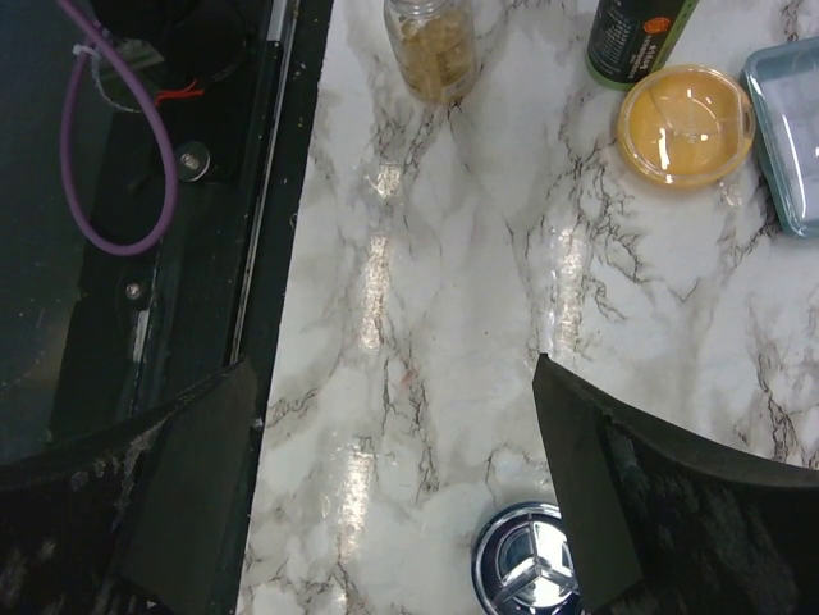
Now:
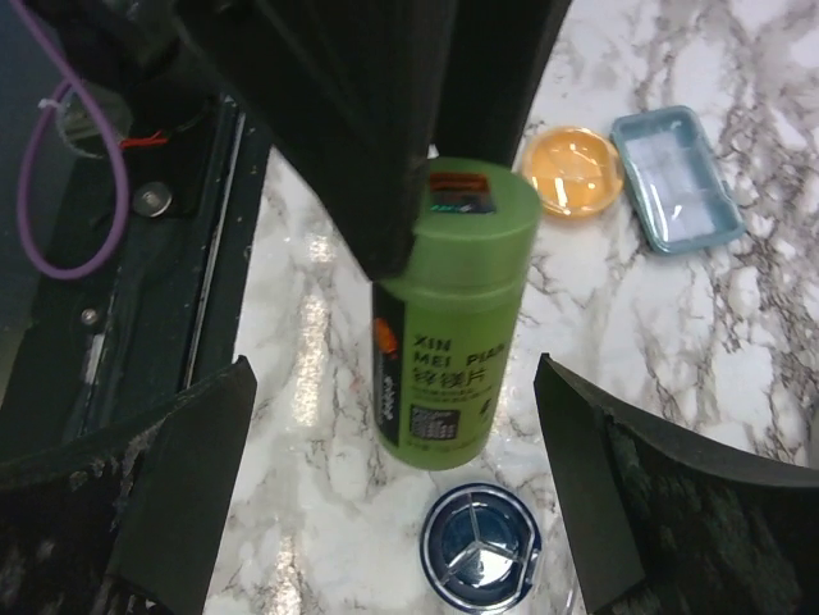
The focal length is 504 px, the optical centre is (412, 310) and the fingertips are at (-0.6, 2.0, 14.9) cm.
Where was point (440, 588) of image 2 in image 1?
[490, 608]
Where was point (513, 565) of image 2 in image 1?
[573, 595]
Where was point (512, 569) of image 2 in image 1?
[572, 598]
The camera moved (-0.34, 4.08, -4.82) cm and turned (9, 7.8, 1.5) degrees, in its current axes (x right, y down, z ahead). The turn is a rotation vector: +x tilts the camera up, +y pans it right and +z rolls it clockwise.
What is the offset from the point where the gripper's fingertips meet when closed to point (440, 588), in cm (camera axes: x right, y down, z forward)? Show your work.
Match in image 1: (490, 608)
Lens distortion: small
With the camera's turn undone = (490, 608) rotated by (-9, -7.8, -1.5) degrees = (435, 720)
Shift in y = 720 - 588 = 132 px
Pixels from centre = 720 - 310 = 410 px
Depth = (focal length * move down - pixels from centre * move ahead) / shift = (504 * 4.08 - 410 * (-4.82)) / 132 = (2056.32 - (-1976.2)) / 132 = 4032.52 / 132 = 30.5 cm
Right of the camera ~ 1.7 cm
Down from the camera ~ 17.0 cm
Offset = (right, down, depth) - fingertips = (1.7, 17.0, 30.5) - (-0.6, 2.0, 14.9) = (2.3, 15.0, 15.6) cm
If I closed now, would that point be between the fingertips? no
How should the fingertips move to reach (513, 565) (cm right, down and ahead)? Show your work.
Match in image 1: (573, 595)
Lens distortion: small
With the camera's turn undone = (573, 595) rotated by (-9, -7.8, -1.5) degrees = (522, 693)
Shift in y = 693 - 565 = 128 px
Pixels from centre = 693 - 310 = 383 px
Depth = (focal length * move down - pixels from centre * move ahead) / shift = (504 * 4.08 - 383 * (-4.82)) / 128 = (2056.32 - (-1846.06)) / 128 = 3902.38 / 128 = 30.5 cm
Right of the camera ~ 6.2 cm
Down from the camera ~ 15.6 cm
Offset = (right, down, depth) - fingertips = (6.2, 15.6, 30.5) - (-0.6, 2.0, 14.9) = (6.8, 13.6, 15.6) cm
If I closed now, would that point be between the fingertips? no
